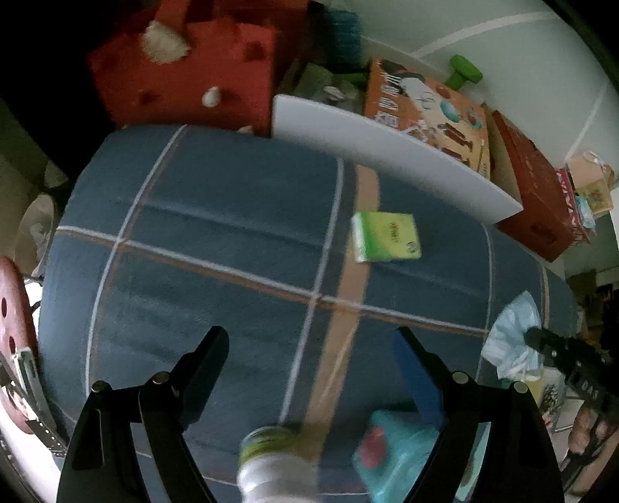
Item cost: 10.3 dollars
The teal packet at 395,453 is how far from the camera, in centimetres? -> 12.9 centimetres or so.
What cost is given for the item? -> 10.3 dollars
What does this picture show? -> It shows a black gripper over a dark blue cloth with pale and brown stripes, with a small green packet and other items on and around it.
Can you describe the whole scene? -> A dark blue cloth with white and brown lines covers a surface, with a small green packet lying on it and a teal packet near the bottom. Two black gripper fingers reach in from the lower edge, and another dark gripper at the right is by a crumpled pale blue item. Behind the cloth are a white-edged box holding an orange printed box and other things, and a red bag.
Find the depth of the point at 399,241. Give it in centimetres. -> 21.7 centimetres.
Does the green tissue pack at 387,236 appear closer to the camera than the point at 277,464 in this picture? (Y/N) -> N
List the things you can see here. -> A striped blue cloth, a green packet, a teal packet, a white object with a greenish top, a crumpled pale blue item, an orange printed box, a red bag and black grippers.
